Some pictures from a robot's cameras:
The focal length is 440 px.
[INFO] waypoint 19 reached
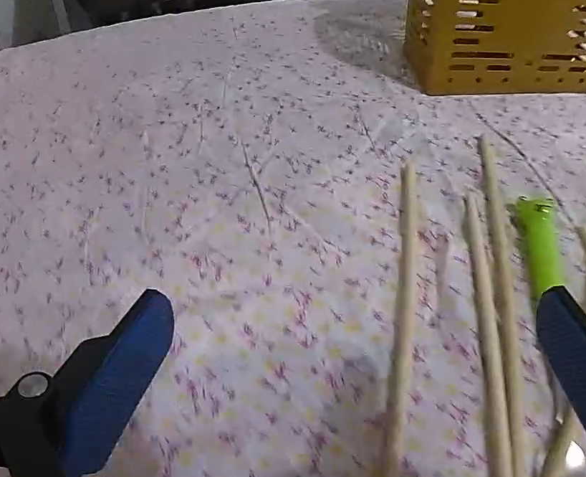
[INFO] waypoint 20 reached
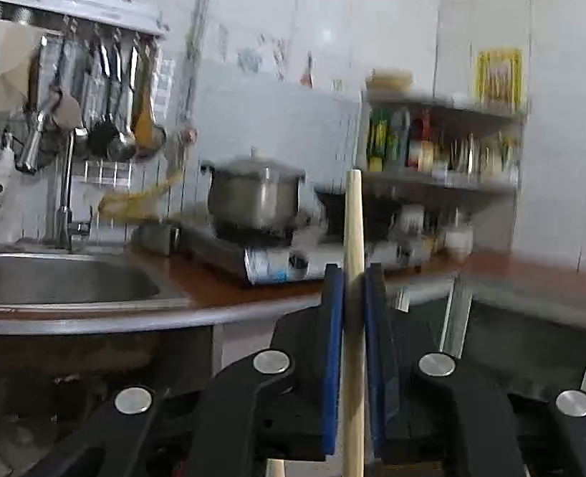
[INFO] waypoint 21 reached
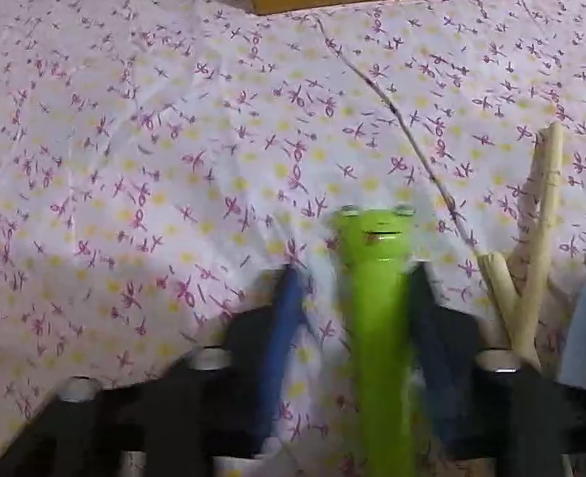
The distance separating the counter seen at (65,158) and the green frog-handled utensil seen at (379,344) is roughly 5.1 inches.
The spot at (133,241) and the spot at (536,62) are 6.9 inches apart.
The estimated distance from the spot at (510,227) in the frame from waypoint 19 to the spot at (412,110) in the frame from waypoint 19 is 4.1 inches.
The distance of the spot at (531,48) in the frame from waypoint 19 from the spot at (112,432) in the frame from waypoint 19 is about 12.9 inches.
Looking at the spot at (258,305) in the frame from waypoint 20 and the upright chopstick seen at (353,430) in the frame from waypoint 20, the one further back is the spot at (258,305) in the frame from waypoint 20.
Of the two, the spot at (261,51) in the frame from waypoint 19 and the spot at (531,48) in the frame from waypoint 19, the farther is the spot at (261,51) in the frame from waypoint 19.
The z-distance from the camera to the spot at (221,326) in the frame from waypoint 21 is 4.9 inches.
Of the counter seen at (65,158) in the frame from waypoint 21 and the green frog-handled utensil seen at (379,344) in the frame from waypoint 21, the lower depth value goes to the green frog-handled utensil.
